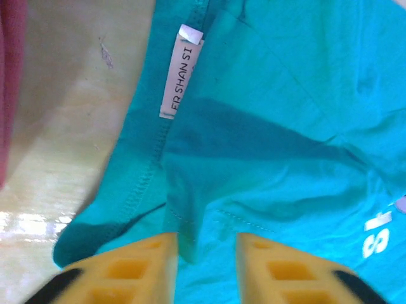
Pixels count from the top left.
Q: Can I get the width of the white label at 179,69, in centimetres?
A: About 1.1 centimetres, judging by the image.
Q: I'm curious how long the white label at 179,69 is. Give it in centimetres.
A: It comes to about 4.3 centimetres.
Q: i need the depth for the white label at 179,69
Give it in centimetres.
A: Roughly 11.7 centimetres.
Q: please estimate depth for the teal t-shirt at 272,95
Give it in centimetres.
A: It's about 14.5 centimetres away.
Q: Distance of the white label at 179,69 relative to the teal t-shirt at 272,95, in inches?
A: My estimate is 2.3 inches.
